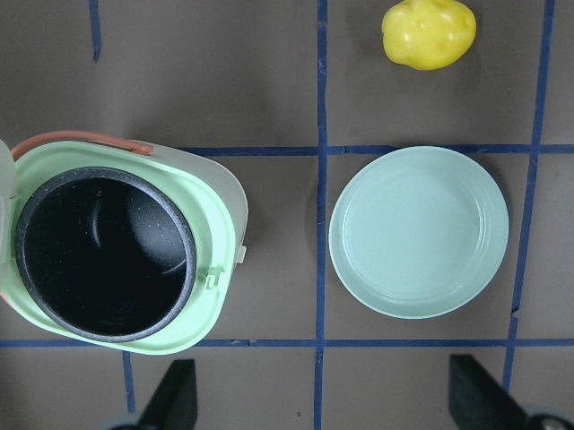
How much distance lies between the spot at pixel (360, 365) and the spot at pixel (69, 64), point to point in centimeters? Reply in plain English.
Around 49.7 cm.

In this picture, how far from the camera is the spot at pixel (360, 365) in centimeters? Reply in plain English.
It's about 53.1 cm away.

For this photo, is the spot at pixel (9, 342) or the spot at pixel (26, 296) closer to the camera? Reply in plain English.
The closer one is the spot at pixel (26, 296).

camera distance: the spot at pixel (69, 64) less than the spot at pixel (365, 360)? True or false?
True.

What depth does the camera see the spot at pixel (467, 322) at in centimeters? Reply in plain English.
Maybe 51.7 cm.

